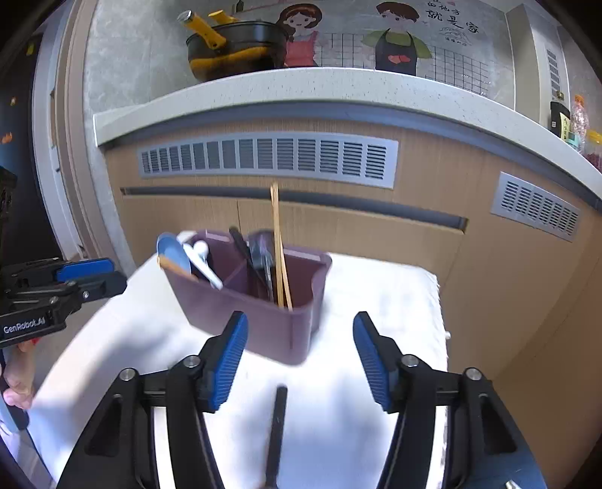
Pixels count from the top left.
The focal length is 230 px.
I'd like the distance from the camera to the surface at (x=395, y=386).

Roughly 65 millimeters.

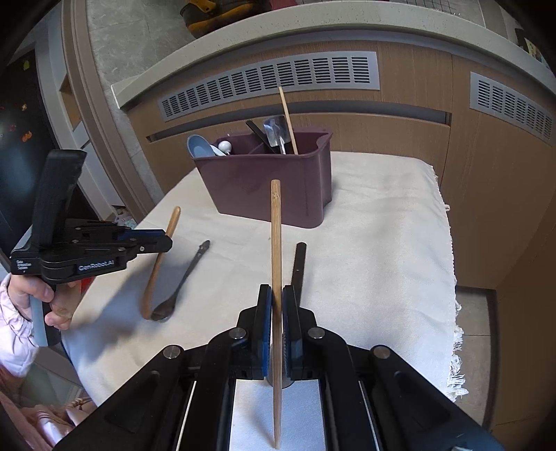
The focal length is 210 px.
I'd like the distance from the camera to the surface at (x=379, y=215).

Roughly 262 millimeters.

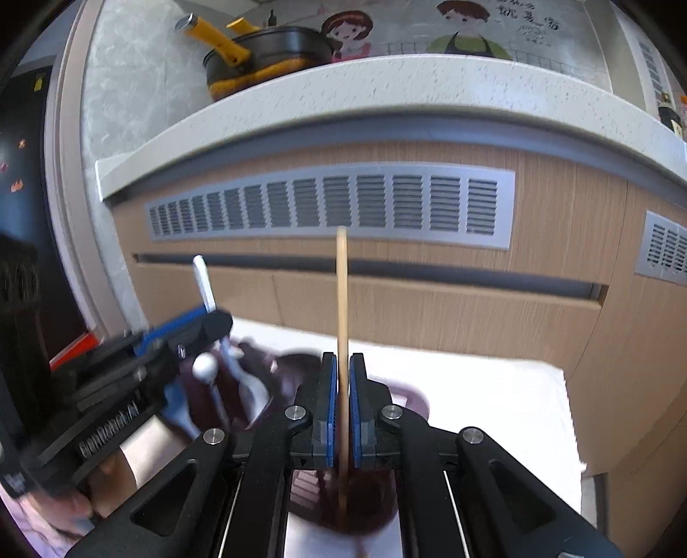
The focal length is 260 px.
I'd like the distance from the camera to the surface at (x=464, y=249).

Roughly 247 millimeters.

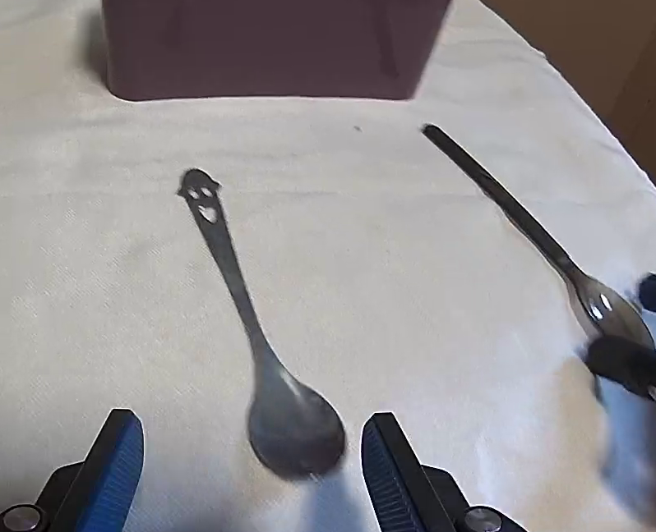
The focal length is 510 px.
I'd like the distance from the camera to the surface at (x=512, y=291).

Roughly 208 millimeters.

